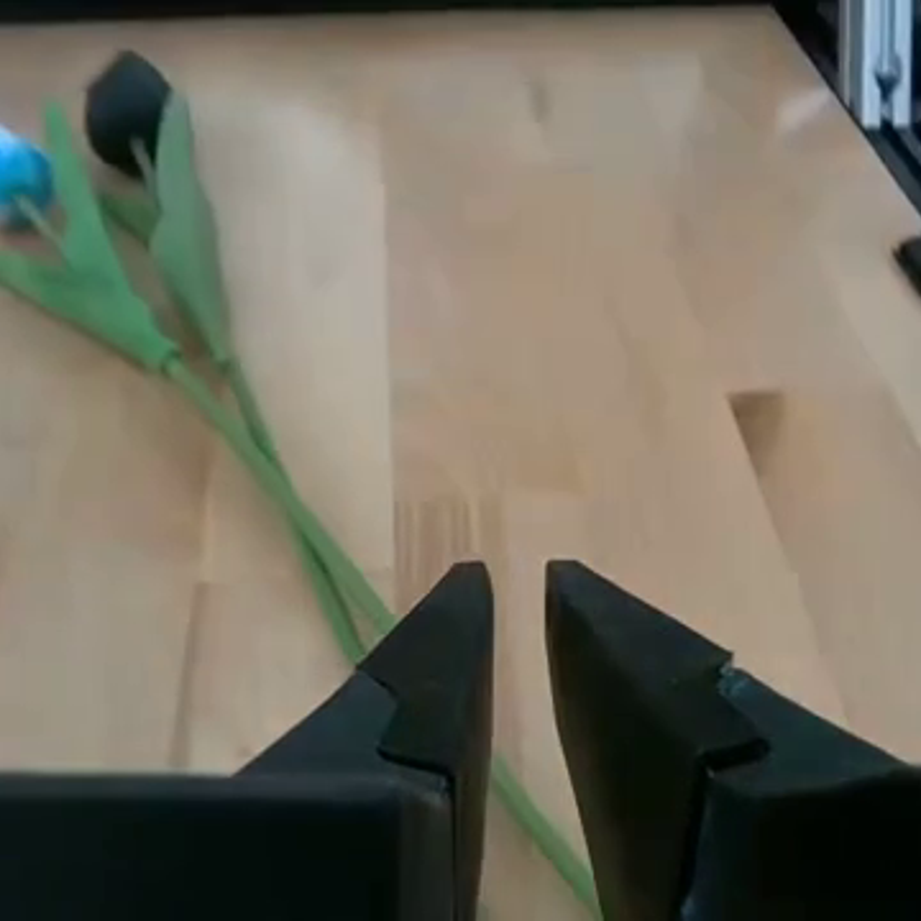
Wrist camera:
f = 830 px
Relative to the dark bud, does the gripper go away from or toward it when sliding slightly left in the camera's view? Toward
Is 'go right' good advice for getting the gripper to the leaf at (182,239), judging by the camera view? No
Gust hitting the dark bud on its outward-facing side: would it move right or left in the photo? Right
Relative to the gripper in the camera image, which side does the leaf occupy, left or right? Left
